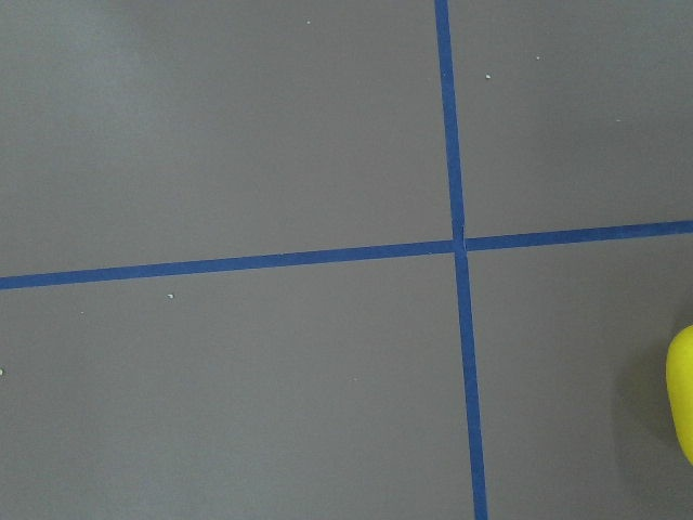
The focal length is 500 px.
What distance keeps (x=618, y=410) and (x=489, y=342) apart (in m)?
0.11

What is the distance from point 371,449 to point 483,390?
98 mm

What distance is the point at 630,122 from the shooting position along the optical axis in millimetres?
376

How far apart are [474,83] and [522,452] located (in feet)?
0.93

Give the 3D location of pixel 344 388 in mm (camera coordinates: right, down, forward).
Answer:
(-2, 98, 394)

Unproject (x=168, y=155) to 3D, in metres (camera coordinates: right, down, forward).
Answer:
(-0.143, -0.086, 0.405)

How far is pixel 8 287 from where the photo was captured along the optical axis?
41.6 centimetres

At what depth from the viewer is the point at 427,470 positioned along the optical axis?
38.9 centimetres

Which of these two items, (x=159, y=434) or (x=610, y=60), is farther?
(x=159, y=434)

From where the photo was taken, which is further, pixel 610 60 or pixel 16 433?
pixel 16 433

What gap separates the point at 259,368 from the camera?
0.40m

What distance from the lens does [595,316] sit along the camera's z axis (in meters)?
0.38

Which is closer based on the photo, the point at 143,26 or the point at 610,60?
the point at 610,60

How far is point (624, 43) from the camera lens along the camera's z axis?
376 millimetres

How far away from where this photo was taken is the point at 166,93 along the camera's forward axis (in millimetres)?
405

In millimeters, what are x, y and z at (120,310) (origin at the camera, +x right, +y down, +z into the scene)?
(-183, 38, 408)

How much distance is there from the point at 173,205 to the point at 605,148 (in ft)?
1.10

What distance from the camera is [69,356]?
0.41m

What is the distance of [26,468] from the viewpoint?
41.6 cm

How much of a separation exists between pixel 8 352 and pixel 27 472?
0.10 meters

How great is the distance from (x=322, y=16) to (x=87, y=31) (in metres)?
0.19
